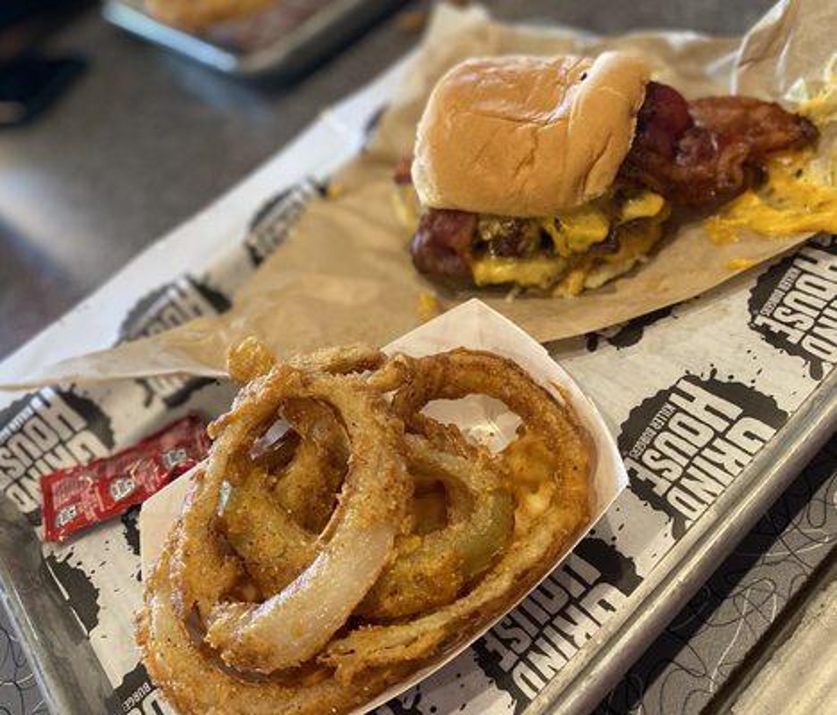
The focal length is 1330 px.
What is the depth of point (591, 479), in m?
0.418
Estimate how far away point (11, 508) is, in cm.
49.4
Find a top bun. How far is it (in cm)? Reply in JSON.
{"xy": [526, 133], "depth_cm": 48.6}
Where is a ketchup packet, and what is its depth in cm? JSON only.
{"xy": [120, 478], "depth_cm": 48.9}
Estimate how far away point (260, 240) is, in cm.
58.8
